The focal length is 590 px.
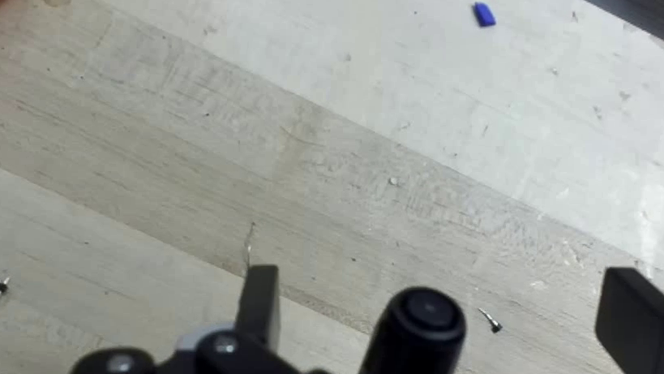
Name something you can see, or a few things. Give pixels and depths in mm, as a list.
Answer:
- black marker (413, 355): 128 mm

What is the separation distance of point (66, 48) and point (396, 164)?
6.33 inches

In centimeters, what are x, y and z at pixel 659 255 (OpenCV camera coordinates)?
(16.6, 3.5, 30.2)

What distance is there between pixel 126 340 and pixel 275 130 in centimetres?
11.4

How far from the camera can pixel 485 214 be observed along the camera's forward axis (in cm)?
28.9

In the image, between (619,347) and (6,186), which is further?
(6,186)

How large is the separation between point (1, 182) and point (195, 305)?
96 millimetres

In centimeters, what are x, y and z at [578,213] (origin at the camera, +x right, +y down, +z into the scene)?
(12.4, 1.4, 30.0)

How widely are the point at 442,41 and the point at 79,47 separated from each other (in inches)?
7.01

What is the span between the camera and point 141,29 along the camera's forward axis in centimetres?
28.5

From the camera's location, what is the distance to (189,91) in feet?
0.917

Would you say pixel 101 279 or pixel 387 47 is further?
pixel 387 47

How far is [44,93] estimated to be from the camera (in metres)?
0.265

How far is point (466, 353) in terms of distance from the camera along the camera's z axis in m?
0.264

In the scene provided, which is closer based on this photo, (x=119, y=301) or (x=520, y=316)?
(x=119, y=301)

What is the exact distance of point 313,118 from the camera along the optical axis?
288mm

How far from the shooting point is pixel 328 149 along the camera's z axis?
0.284m

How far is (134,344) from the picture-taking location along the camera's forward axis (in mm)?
238
